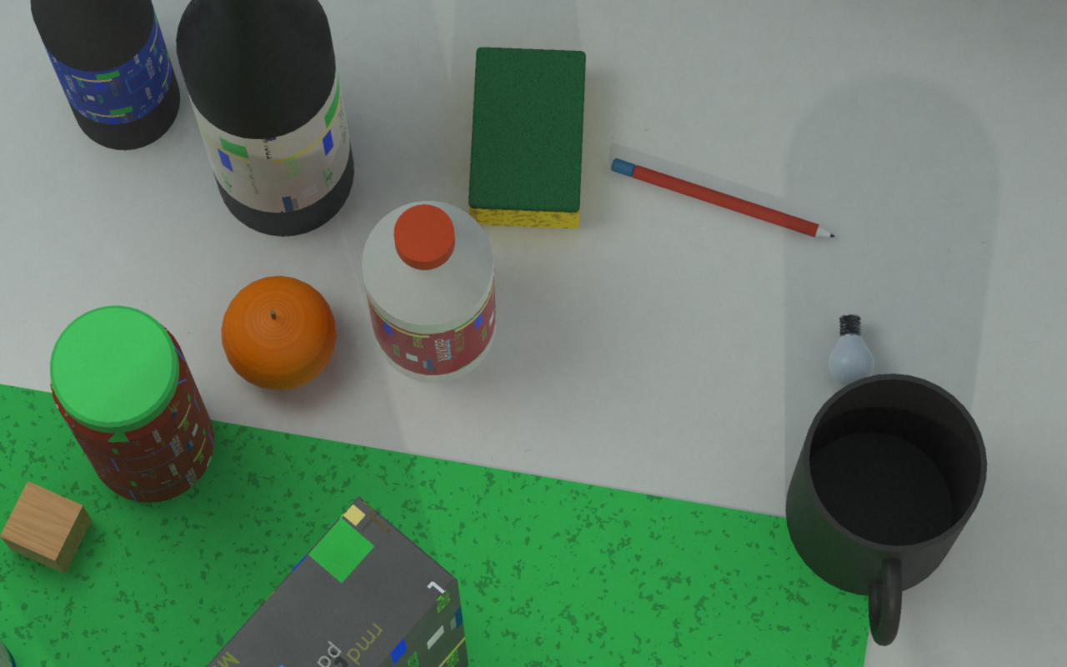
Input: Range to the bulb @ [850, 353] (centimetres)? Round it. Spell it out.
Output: one hundred fifty-three centimetres
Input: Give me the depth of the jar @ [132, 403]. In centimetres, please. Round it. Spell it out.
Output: one hundred thirty-nine centimetres
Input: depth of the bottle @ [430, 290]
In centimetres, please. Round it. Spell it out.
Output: one hundred forty-three centimetres
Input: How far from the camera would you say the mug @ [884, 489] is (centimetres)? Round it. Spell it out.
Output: one hundred fifty-three centimetres
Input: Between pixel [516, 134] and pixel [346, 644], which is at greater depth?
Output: pixel [516, 134]
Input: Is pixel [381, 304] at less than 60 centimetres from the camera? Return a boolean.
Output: false
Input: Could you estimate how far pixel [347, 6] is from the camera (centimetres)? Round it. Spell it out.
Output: one hundred sixty-one centimetres
